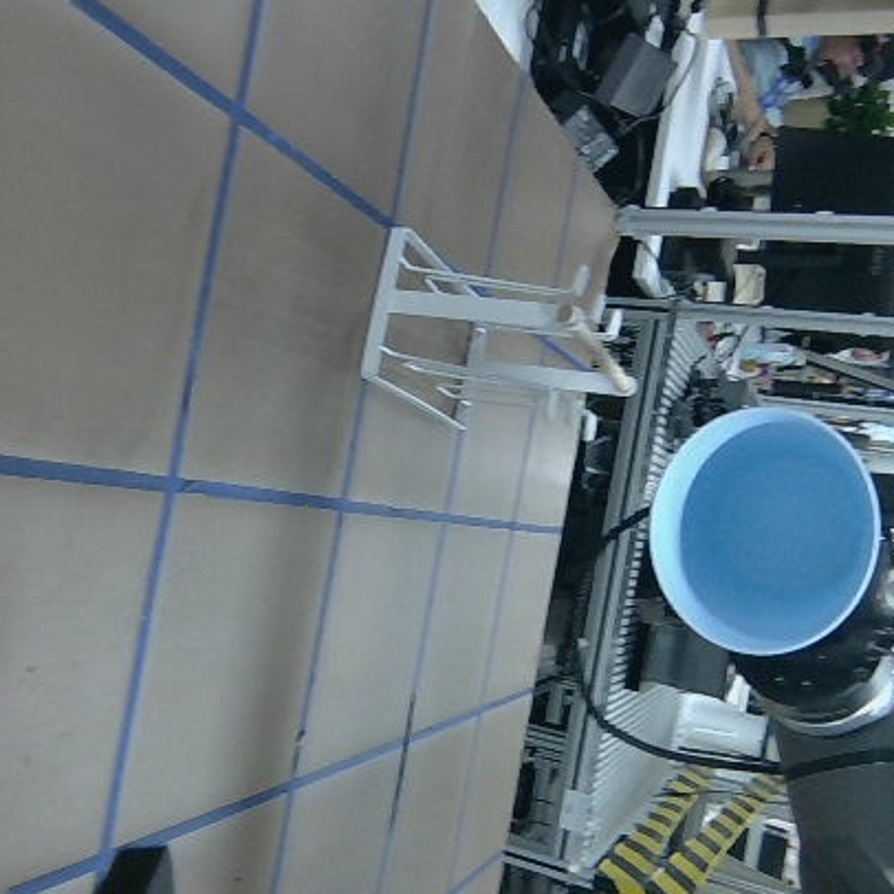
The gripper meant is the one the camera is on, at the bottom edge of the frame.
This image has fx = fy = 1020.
<question>Report the horizontal and vertical correction that brings the gripper in line with the light-blue IKEA cup at pixel x=765, y=514. In inches, please. Return JSON. Positive means left and down.</question>
<answer>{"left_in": -5.4, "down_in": -0.8}</answer>
<question>Is the gripper going to be short of the light-blue IKEA cup at pixel x=765, y=514 even after moving 24 inches in the direction it points? Return JSON.</question>
<answer>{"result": false}</answer>
